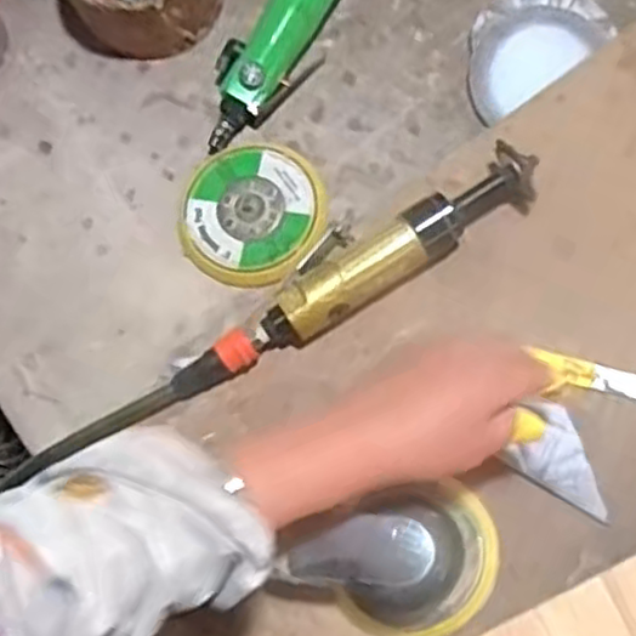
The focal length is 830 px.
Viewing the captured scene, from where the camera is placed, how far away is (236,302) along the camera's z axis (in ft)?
2.10

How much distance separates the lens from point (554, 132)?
25.28 inches

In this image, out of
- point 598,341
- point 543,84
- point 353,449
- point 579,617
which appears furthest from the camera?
point 543,84

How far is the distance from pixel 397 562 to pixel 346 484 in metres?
0.08

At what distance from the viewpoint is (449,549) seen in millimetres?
480

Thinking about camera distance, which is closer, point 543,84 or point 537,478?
point 537,478

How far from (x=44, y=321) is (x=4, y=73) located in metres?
0.21

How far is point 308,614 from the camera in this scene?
1.832 ft

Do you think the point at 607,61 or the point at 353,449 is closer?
the point at 353,449

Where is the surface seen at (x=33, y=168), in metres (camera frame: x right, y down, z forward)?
(-0.221, -0.115, 0.694)

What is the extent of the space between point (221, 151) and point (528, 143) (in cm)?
23.7

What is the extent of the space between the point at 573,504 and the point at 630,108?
31.2cm

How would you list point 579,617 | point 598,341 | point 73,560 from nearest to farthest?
1. point 73,560
2. point 579,617
3. point 598,341

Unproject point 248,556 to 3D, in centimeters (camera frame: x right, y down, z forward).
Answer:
(-3.3, 11.5, 39.5)

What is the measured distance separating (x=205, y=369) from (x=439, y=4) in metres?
0.35

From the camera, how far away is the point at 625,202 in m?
0.61

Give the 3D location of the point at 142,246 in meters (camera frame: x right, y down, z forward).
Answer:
(-0.132, -0.052, 0.662)

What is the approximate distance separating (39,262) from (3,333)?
60mm

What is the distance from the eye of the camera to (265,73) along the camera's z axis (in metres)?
0.67

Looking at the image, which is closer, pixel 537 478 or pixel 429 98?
pixel 537 478

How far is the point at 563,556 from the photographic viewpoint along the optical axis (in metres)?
0.55

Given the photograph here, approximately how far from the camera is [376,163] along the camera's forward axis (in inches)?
25.92

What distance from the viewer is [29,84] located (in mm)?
711
